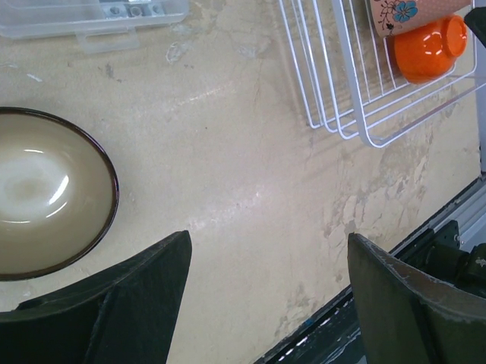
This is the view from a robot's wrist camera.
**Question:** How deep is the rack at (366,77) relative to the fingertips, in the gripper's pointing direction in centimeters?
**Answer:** approx. 33.2 cm

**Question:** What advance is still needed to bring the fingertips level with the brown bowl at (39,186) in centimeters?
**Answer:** approx. 9.1 cm

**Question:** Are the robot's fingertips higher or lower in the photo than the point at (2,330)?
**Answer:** higher

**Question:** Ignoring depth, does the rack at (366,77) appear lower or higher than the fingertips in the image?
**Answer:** higher

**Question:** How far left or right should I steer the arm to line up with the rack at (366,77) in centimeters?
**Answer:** right 12.1 cm

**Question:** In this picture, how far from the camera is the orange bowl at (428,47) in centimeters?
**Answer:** approx. 42.9 cm

